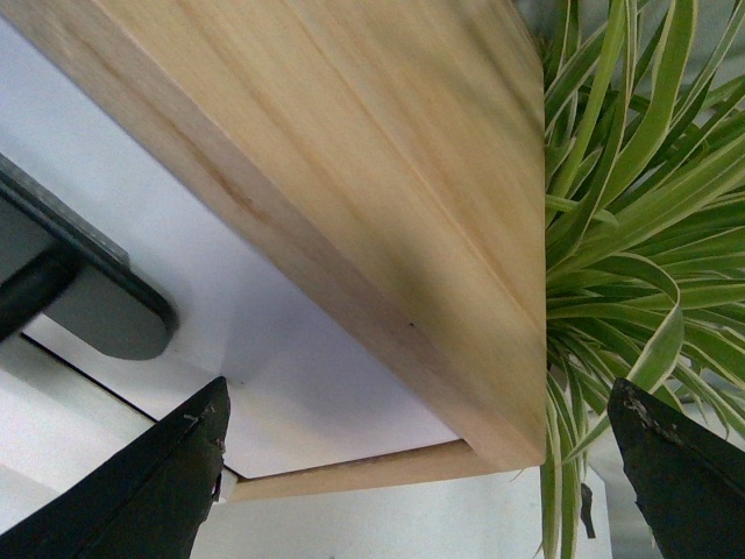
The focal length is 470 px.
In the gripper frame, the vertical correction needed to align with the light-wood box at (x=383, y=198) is 42 mm up.
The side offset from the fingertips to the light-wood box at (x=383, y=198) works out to 6 mm to the left.
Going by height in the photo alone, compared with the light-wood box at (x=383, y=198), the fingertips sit lower.
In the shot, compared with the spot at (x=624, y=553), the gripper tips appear higher.
